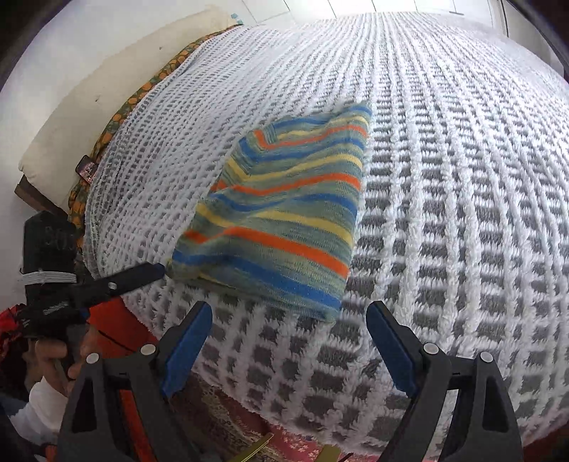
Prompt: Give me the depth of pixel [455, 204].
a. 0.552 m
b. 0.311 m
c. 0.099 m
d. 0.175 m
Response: d

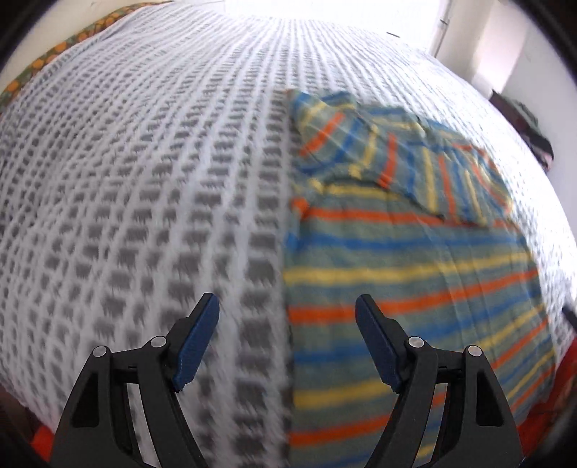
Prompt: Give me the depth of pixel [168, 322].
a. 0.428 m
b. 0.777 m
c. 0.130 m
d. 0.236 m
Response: c

